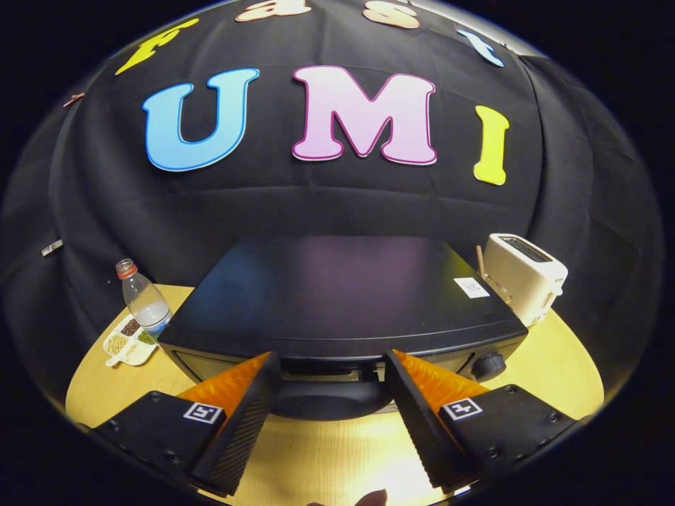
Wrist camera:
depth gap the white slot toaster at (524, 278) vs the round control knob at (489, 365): 188 mm
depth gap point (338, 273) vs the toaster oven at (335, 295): 36 mm
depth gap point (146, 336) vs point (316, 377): 155 mm
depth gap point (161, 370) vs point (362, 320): 88 mm
